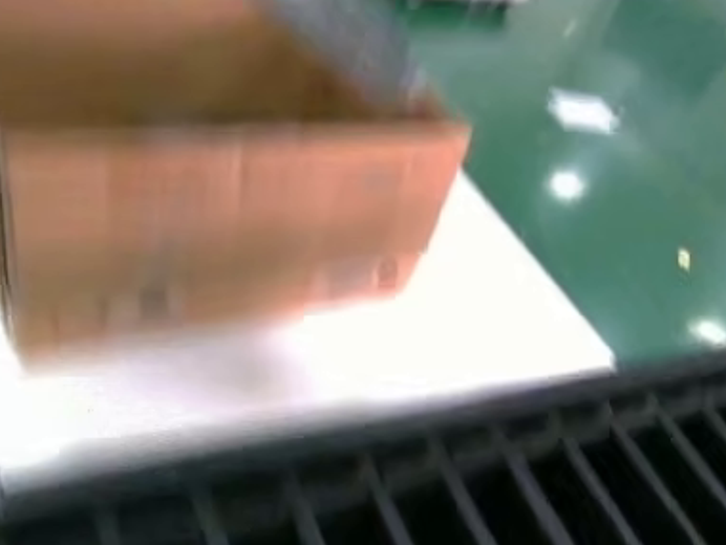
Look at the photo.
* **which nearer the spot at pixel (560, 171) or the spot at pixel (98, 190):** The spot at pixel (98, 190).
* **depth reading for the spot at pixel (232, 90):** 72cm.
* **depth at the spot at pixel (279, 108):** 75cm.
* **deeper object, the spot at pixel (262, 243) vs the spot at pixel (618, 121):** The spot at pixel (618, 121).
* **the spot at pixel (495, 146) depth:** 253cm.
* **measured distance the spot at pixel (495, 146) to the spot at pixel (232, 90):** 191cm.
